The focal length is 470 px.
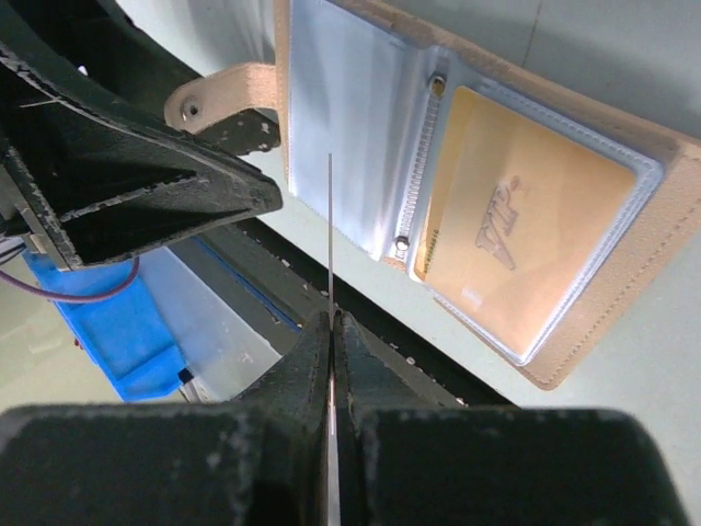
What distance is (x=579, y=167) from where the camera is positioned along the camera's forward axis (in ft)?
0.430

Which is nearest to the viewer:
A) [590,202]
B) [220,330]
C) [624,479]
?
[624,479]

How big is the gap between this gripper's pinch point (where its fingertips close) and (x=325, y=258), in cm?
11.7

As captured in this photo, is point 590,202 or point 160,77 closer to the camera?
point 590,202

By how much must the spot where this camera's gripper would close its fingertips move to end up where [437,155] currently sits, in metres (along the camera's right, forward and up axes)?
(0.036, 0.016, 0.055)

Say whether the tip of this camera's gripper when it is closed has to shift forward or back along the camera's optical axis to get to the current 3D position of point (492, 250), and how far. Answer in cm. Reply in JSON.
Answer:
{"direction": "forward", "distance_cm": 2.1}

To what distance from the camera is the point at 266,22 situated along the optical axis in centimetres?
19.6

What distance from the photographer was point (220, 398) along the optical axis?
72.5cm

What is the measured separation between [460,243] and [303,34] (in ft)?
0.332

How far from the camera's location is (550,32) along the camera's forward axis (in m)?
0.119

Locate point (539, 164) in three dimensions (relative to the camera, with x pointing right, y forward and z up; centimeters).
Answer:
(5.5, 14.0, 2.9)

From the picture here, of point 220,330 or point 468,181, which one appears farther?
point 220,330

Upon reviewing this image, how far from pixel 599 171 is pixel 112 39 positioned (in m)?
0.193

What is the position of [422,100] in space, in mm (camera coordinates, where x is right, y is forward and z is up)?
(24, 158, 54)

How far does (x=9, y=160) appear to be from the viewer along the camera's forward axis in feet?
0.493

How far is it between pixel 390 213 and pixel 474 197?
0.146 feet

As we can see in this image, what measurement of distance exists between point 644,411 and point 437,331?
8.6cm

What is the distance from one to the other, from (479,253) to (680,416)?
0.080 m

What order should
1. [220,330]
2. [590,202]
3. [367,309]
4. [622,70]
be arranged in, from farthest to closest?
1. [220,330]
2. [367,309]
3. [590,202]
4. [622,70]

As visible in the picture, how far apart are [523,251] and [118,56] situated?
0.601 ft

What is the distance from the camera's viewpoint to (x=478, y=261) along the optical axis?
0.581 feet

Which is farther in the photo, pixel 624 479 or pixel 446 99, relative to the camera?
pixel 446 99

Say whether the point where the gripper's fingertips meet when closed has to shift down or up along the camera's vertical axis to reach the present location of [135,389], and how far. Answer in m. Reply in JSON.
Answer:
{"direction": "down", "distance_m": 0.181}

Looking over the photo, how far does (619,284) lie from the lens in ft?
0.463

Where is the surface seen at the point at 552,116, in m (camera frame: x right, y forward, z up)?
(0.055, 0.130, 0.040)

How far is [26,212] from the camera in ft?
0.533

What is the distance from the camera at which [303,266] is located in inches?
11.35
